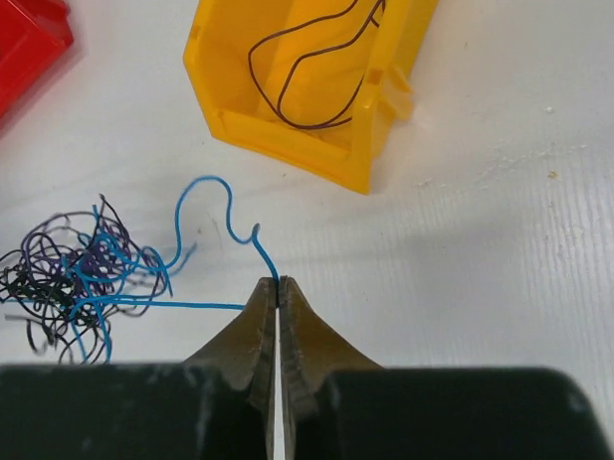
Checking: how far is the spot at [169, 151] from the spot at [196, 41]? (Unit: millimeters) Between the spot at [169, 151] and the spot at [196, 41], the distance is 126 millimeters.
Give me the range from the camera to the spot at [169, 151]. (Unit: millimeters) The depth of the spot at [169, 151] is 351 millimeters.
What's the distance to the spot at [613, 319] from the camera position? (Unit: millimeters) By my estimate, the spot at [613, 319] is 238 millimeters from the camera.
Measure the spot at [486, 187] to the spot at [438, 51], straight line. (Unit: millimeters) A string stretched from the spot at [486, 187] to the spot at [438, 51] would measure 88 millimeters.
At what distance from the camera does the spot at [486, 187] appear? (Unit: millimeters) By my estimate, the spot at [486, 187] is 259 millimeters from the camera.
